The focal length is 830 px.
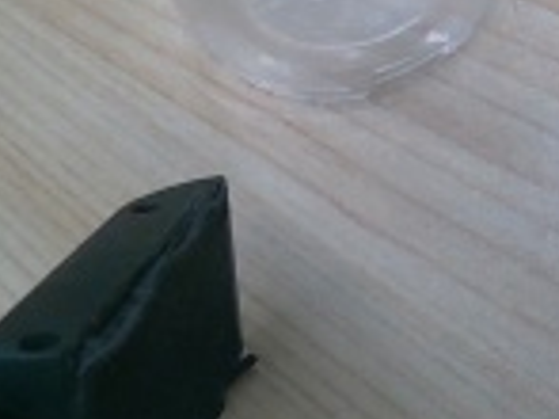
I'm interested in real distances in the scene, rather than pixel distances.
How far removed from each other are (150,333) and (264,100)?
5.6cm

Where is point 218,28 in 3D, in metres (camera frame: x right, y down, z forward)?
(-0.009, -0.028, 0.132)

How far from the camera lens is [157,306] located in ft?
0.252

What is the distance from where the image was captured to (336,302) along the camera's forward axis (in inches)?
4.27

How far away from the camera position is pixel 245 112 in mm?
124

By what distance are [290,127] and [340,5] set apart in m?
0.021

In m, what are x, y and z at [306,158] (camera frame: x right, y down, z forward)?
(0.004, -0.007, 0.119)

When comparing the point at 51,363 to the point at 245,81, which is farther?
the point at 245,81

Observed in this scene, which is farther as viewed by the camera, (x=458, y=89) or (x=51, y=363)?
(x=458, y=89)

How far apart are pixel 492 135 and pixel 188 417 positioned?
0.057 m

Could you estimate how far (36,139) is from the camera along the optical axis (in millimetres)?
129

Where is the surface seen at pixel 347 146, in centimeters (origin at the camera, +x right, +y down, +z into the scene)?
(1.0, -0.9, 11.8)

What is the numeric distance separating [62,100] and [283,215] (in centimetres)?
3.9

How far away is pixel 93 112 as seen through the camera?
12.9cm

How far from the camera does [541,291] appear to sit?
103 millimetres

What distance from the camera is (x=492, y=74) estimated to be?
11.9cm

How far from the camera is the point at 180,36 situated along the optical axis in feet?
0.437

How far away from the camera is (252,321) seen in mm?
110

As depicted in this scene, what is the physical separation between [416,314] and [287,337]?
17mm
